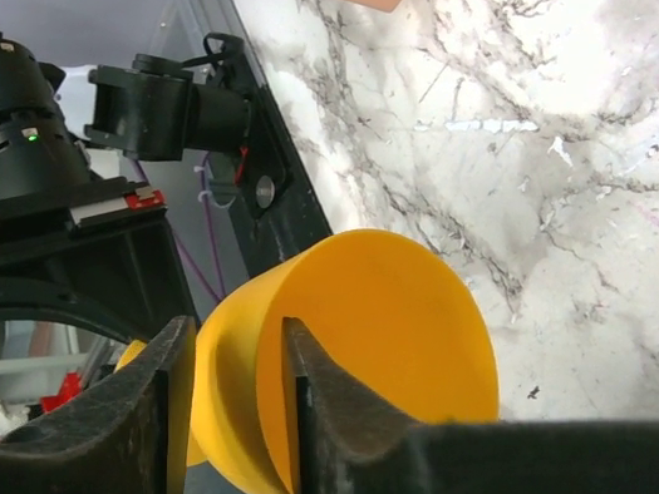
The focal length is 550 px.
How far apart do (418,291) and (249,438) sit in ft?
0.213

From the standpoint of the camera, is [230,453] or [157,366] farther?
[230,453]

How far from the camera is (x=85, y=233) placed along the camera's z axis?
25.3 cm

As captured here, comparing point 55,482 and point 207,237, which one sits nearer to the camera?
point 55,482

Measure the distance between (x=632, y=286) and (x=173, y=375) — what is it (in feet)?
0.777

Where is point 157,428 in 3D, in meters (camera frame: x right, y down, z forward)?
(-0.028, 0.030, 0.085)

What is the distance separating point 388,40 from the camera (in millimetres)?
393

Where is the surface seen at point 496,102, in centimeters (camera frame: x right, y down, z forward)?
(9.4, -8.3, 32.6)

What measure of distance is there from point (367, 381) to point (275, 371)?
28mm

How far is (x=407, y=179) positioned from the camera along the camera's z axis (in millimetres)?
378

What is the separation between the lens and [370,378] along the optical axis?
0.152 meters

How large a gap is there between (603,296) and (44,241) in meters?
0.268

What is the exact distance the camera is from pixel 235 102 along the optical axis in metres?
0.507

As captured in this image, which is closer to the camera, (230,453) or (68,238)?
(230,453)

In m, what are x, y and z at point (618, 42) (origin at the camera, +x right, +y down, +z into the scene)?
(0.134, -0.096, 0.274)

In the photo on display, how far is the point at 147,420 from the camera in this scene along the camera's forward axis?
0.081 metres

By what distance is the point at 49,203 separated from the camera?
243 mm

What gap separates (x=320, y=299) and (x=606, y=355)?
7.48 inches

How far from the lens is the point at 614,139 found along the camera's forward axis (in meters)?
0.276

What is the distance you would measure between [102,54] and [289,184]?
45.1 centimetres

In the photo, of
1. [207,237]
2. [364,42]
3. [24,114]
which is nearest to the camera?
[24,114]

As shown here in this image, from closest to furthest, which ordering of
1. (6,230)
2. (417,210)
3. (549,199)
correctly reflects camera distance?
(6,230)
(549,199)
(417,210)

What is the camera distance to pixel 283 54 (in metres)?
0.500
